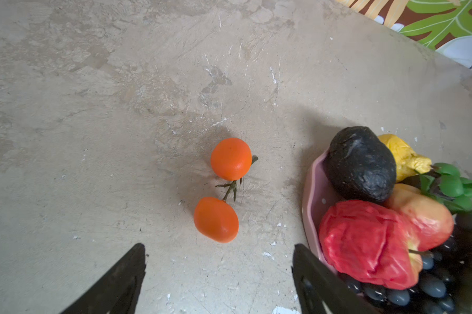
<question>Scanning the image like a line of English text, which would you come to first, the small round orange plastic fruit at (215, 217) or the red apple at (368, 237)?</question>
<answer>the small round orange plastic fruit</answer>
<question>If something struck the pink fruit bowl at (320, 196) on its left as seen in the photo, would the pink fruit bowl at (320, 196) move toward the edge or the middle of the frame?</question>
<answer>the edge</answer>
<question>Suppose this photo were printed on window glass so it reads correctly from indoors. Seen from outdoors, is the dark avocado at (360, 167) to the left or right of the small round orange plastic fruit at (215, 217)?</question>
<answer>left</answer>
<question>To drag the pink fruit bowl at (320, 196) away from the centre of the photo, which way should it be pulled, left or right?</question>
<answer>right</answer>
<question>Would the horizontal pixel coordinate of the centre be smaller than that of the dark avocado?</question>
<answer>yes</answer>
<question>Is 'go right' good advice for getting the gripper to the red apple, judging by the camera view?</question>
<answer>yes</answer>
